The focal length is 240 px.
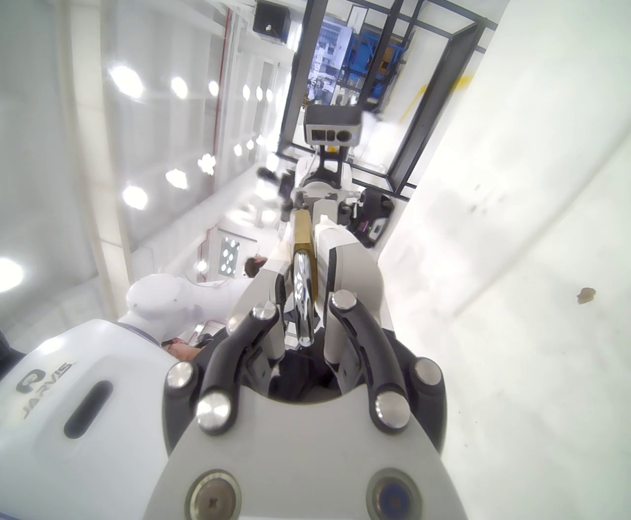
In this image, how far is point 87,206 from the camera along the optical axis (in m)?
3.62

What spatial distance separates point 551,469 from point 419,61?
4.34m

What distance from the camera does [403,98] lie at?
11.390ft

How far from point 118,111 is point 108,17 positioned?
116.8cm

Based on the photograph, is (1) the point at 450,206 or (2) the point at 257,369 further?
(1) the point at 450,206

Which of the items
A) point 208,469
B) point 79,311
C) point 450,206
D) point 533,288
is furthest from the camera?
point 79,311

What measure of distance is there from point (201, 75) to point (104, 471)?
572.3cm

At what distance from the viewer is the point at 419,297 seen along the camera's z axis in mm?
396

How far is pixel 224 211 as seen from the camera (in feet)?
19.25

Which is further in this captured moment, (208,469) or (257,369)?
(257,369)

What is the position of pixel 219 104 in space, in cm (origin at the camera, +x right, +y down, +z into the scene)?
(-199.7, -309.4, 486.0)

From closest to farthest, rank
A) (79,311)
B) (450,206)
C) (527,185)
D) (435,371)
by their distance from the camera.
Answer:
(435,371) < (527,185) < (450,206) < (79,311)

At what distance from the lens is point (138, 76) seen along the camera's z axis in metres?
3.35

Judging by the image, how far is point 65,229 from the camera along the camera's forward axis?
11.615 feet

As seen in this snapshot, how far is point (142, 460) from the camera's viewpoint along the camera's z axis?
257 mm

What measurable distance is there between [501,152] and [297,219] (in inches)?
13.06

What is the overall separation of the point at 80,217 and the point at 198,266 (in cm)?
265.5

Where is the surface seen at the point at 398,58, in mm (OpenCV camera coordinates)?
(1283, -2954, 3485)

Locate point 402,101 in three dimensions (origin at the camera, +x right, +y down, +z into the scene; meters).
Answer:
(1.330, -2.272, 3.509)

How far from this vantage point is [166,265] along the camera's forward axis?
16.749ft

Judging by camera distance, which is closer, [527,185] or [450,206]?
[527,185]

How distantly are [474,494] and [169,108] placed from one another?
17.825ft

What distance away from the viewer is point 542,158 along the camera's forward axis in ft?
0.79
